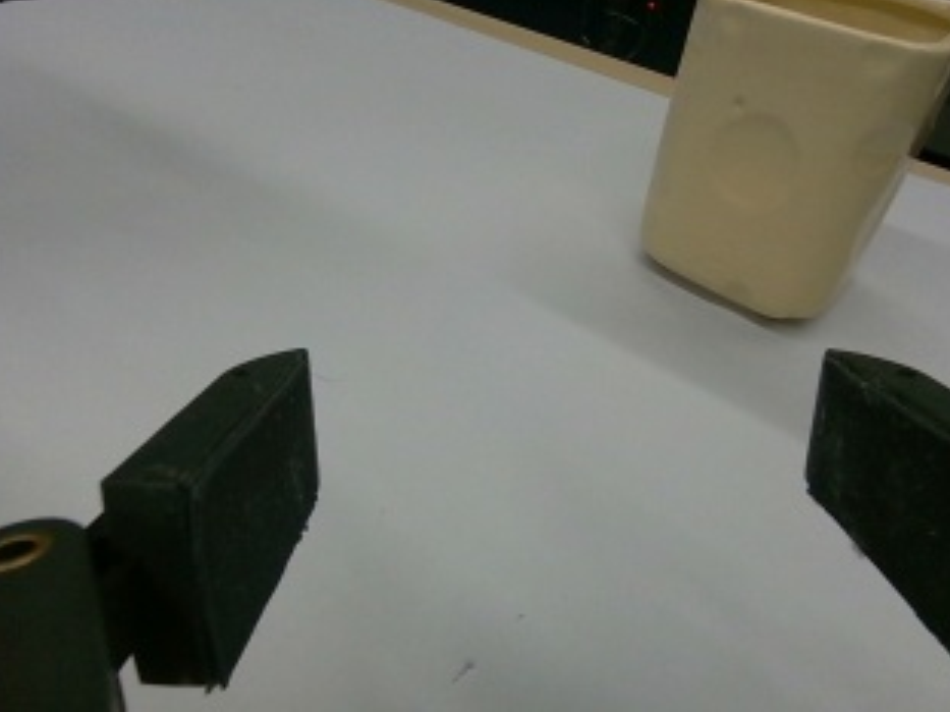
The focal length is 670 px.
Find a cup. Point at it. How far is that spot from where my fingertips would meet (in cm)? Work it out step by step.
Where the fingertips would meet: at (557, 382), depth ≈ 11.2 cm
Cup: at (792, 148), depth ≈ 21.8 cm
Forward = object depth - fingertip depth = 21.8 - 11.2 = 10.6 cm
Right of the fingertips ≈ 8.6 cm
Down from the fingertips ≈ -7.1 cm
Total distance = √(forward² + right² + down²) = √(10.6² + 8.6² + (-7.1)²) = 15.4 cm
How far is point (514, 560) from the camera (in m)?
0.176
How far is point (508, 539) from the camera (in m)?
0.181
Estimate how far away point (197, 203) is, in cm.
29.0
